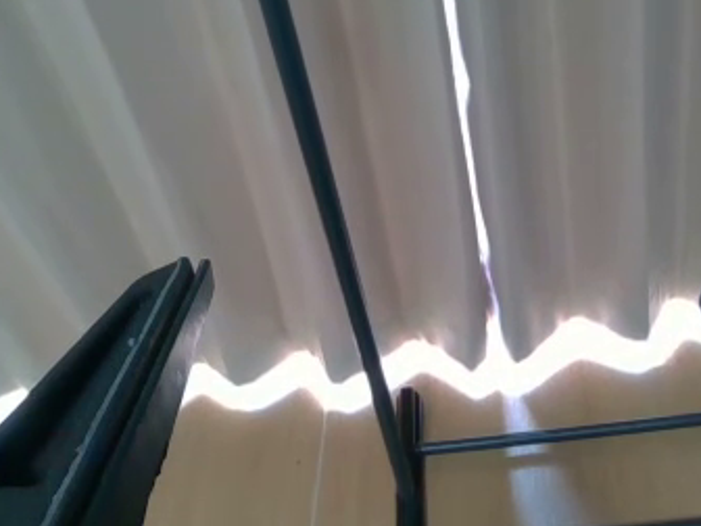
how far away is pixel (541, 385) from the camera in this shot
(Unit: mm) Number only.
1032
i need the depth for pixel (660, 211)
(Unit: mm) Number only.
891
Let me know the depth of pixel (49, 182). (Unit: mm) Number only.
970
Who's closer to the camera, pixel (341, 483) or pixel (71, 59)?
pixel (71, 59)
